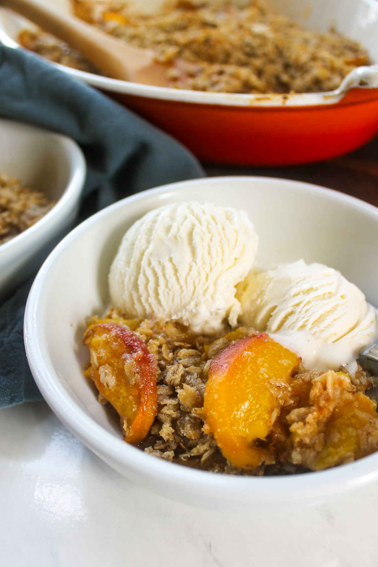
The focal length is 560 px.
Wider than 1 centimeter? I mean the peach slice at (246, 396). Yep.
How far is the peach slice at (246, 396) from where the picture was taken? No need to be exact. The peach slice at (246, 396) sits about 17 centimeters away.
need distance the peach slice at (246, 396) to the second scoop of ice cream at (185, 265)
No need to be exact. I get 6 centimeters.
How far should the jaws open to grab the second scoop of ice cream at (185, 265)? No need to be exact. 5 centimeters
